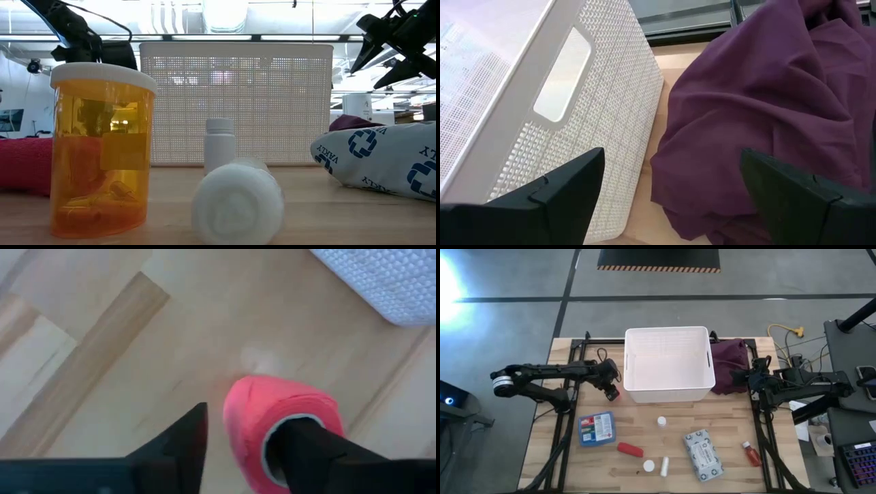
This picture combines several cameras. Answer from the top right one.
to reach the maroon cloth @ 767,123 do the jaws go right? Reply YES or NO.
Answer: YES
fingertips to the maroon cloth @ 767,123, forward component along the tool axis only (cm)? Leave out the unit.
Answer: 9.0
